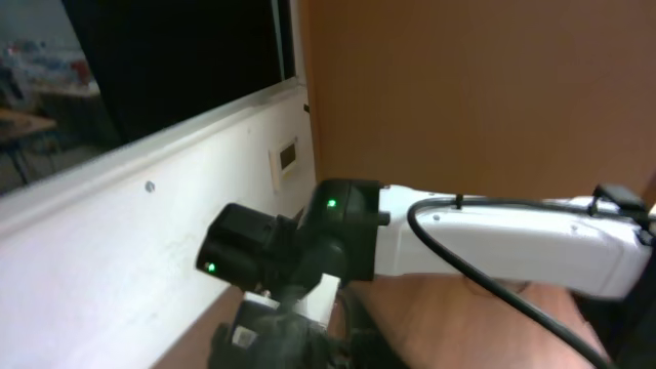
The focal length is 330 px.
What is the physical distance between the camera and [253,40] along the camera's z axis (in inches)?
39.64

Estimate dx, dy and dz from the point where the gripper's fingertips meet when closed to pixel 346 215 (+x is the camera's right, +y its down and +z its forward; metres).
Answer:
(0.015, -0.011, 0.155)

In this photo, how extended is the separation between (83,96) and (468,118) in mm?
3369

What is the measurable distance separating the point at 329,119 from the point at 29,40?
125.53 inches

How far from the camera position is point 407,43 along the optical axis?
805 mm

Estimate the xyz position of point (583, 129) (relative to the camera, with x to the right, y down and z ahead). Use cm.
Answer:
(56.3, -12.3, 72.7)

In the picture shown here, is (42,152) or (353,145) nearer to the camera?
(353,145)

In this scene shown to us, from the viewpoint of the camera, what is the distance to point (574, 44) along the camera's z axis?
0.67 meters

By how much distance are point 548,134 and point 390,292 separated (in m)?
0.52

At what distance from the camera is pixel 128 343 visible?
0.57 meters

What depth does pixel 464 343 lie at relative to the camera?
0.64 meters

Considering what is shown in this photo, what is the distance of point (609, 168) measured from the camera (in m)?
0.74

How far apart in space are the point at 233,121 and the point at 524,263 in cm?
62.1

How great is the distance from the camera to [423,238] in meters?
0.24

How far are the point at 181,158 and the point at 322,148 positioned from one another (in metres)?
0.53

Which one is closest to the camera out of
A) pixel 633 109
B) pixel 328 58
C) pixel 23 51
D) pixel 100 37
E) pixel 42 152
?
pixel 633 109

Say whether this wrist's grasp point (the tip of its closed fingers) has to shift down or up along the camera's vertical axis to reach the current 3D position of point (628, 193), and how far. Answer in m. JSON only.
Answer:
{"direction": "up", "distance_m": 0.027}

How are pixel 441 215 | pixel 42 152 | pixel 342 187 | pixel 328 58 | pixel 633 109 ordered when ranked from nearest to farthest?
pixel 441 215 < pixel 342 187 < pixel 633 109 < pixel 328 58 < pixel 42 152

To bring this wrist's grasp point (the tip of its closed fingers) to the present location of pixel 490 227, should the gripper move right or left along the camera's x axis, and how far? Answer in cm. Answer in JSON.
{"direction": "right", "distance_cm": 11.8}

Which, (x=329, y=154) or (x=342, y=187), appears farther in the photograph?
(x=329, y=154)

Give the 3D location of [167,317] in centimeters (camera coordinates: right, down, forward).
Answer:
(-31.3, 25.7, 64.3)

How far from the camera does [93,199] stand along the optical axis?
1.568 feet

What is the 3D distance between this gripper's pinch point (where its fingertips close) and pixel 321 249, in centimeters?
14.9

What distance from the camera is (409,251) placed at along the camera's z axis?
25.2cm

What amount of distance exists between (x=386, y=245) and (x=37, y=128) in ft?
9.24

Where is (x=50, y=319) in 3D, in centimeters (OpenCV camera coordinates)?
(-38.1, 18.4, 45.2)

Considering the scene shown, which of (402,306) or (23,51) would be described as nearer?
(402,306)
